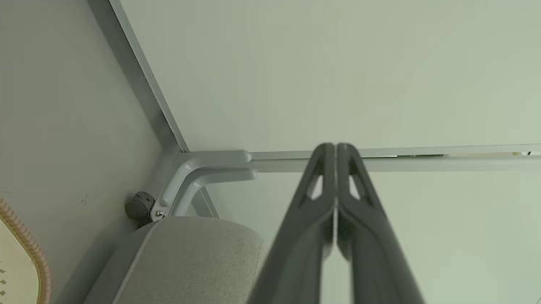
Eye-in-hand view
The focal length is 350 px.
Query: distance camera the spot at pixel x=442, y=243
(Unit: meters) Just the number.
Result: 1.068
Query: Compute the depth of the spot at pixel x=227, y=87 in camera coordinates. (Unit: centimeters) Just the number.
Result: 79.0
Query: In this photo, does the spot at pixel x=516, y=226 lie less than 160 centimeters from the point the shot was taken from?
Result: Yep
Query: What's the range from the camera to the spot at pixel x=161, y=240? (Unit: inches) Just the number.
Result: 27.8
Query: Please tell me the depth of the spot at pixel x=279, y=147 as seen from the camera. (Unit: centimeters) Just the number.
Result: 89.8
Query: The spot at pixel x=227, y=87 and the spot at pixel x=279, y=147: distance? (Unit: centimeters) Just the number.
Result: 20.6
